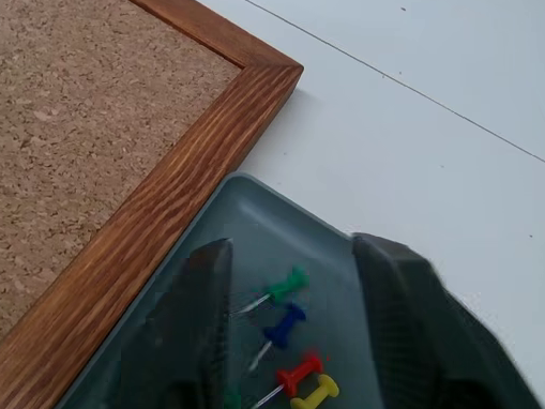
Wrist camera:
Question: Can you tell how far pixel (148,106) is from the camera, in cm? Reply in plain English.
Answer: By my estimate, pixel (148,106) is 14.1 centimeters from the camera.

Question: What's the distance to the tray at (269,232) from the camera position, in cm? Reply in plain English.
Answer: The camera's distance to the tray at (269,232) comes out to 14.4 centimeters.

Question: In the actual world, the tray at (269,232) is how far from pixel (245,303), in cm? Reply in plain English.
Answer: The distance separating the tray at (269,232) and pixel (245,303) is roughly 2.6 centimeters.

